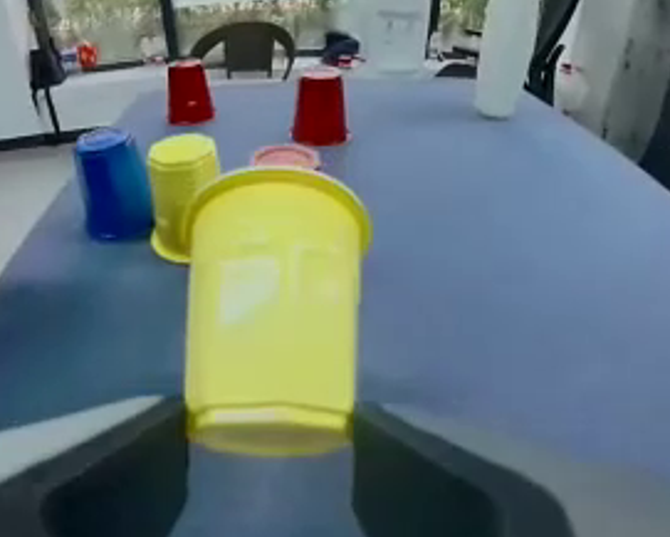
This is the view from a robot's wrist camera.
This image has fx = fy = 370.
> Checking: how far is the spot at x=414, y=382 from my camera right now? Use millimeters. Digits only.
207
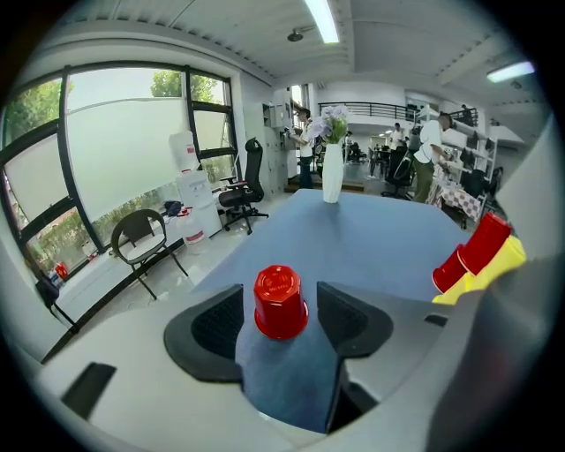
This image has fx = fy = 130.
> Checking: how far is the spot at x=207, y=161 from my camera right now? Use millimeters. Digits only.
2145
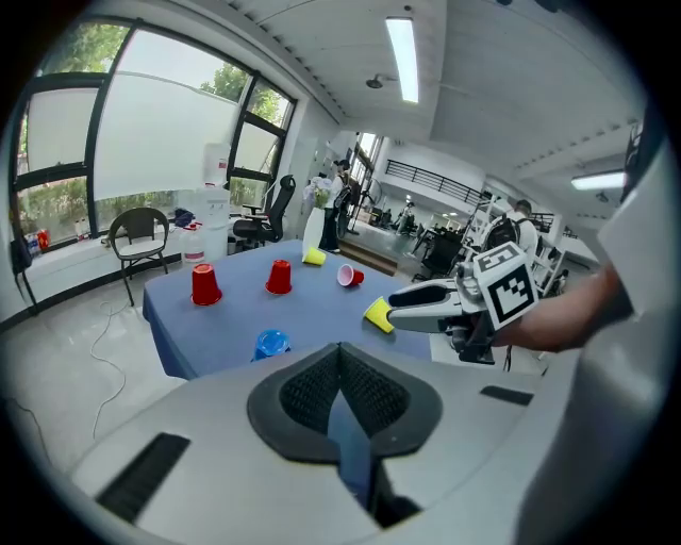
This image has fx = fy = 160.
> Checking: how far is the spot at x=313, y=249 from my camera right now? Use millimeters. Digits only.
625
